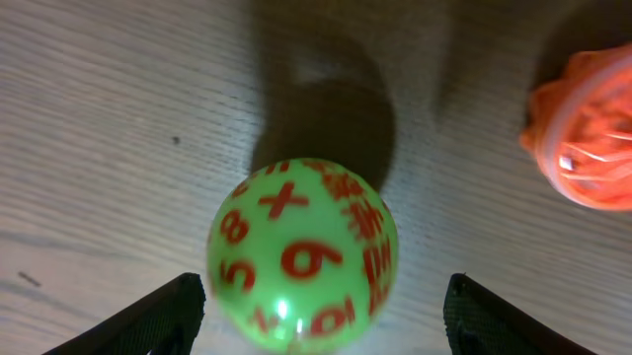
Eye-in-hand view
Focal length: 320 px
To slide the orange toy toward the centre of the photo, which side of it should you push on, left or right? Answer: right
If a line-scan sensor read this frame column by column starting from the left edge, which would it capture first, the green ball or the orange toy? Answer: the green ball
